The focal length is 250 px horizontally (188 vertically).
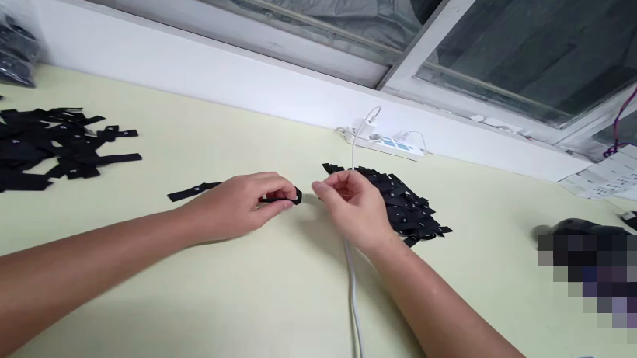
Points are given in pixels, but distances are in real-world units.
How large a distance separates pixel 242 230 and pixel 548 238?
1.948 feet

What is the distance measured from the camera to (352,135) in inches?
24.10

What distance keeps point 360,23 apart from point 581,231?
2.811ft

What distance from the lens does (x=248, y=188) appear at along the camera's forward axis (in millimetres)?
259

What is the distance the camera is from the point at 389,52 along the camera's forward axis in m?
0.714

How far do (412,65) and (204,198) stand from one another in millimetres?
631

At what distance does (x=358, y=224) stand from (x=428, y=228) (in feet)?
0.722

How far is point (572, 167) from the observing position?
1.013 metres

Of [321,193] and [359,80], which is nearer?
[321,193]

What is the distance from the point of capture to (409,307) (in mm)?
258

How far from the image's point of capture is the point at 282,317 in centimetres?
24.8

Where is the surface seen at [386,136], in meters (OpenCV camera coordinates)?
(0.191, -0.162, 0.703)

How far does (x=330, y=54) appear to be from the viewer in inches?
23.03

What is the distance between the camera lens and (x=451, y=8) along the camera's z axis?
0.485m

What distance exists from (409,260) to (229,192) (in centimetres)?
20.2

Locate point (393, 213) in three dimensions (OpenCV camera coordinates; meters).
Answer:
(0.122, 0.073, 0.421)

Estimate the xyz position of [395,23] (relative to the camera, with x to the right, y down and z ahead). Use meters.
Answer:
(0.222, -0.598, 0.680)

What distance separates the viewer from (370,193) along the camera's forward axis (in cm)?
29.4

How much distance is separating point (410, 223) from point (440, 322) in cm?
19.9
